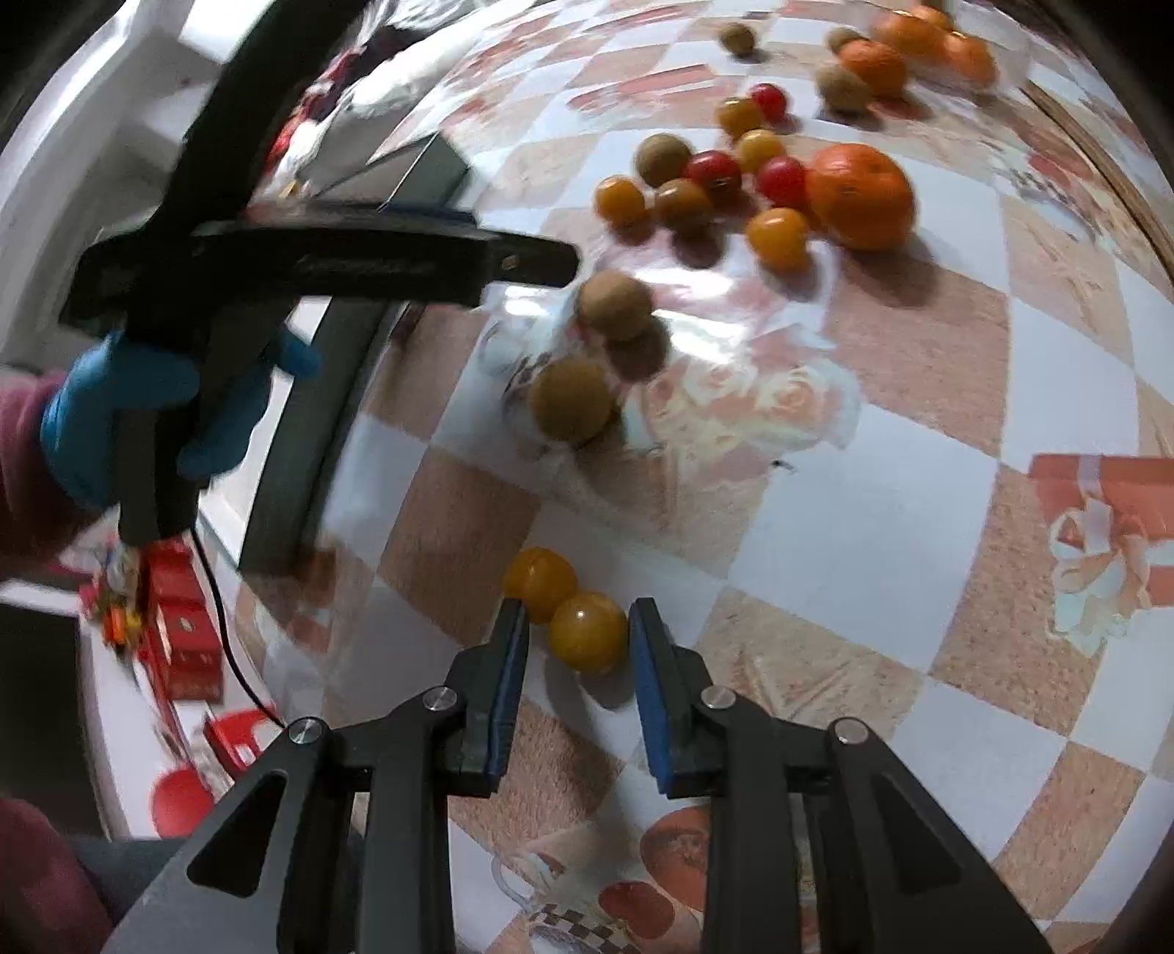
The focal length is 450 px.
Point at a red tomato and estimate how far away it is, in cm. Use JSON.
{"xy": [780, 180], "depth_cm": 11.7}
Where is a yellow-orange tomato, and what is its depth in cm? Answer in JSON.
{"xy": [588, 627], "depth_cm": 11.9}
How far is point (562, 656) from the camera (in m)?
0.122
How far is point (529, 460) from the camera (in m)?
0.159
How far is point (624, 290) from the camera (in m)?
0.130
